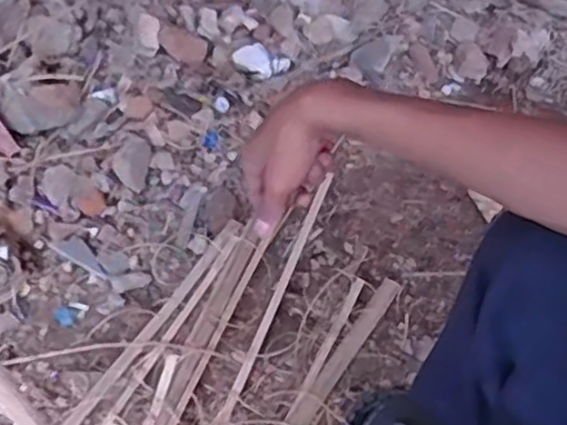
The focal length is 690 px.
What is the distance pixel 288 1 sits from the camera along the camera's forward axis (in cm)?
141.1

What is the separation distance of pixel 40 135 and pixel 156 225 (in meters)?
0.277

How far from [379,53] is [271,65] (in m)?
0.209

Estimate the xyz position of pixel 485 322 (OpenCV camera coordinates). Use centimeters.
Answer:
(17.3, 9.4, 56.3)

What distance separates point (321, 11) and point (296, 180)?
36.87 inches

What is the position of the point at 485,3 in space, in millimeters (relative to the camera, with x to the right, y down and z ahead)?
(409, -419, 1380)

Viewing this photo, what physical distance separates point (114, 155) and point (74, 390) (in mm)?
407

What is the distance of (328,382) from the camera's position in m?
0.988

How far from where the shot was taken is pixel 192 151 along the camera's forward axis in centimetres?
129.7

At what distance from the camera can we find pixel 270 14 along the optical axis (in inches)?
56.10

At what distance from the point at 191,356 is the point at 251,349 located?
87 millimetres

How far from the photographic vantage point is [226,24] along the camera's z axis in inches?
55.96

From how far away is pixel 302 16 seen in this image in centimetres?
141.9

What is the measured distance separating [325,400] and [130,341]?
12.94 inches

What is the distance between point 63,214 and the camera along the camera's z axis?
1.230 m

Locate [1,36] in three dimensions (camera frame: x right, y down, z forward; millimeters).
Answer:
(-525, -327, 1459)

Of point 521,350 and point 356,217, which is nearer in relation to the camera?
point 521,350

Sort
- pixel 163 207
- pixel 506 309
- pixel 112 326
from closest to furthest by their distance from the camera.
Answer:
pixel 506 309 < pixel 112 326 < pixel 163 207

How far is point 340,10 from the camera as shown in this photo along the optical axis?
1443mm

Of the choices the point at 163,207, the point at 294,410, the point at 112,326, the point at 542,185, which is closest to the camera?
the point at 542,185

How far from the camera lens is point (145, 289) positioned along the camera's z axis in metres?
1.140

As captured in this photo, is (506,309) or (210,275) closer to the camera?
(506,309)

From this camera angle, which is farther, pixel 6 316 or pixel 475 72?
pixel 475 72
